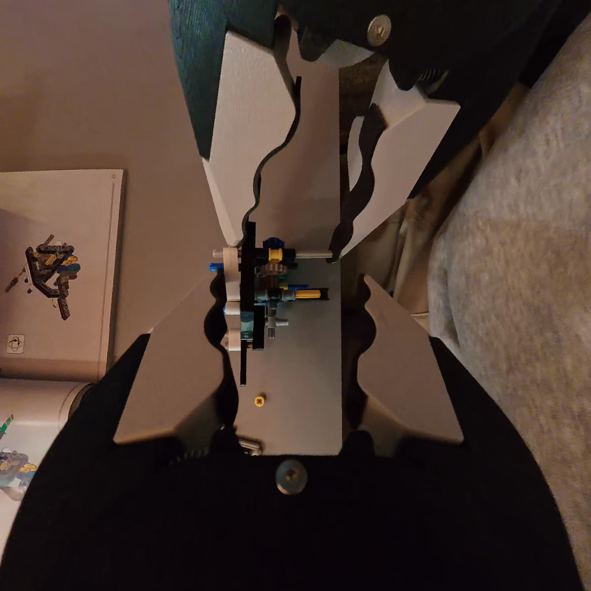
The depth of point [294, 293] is 15.6 cm.
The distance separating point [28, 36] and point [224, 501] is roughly 43.6 cm.
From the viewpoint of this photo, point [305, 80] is 23.2 cm away.
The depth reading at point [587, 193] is 12.4 cm.
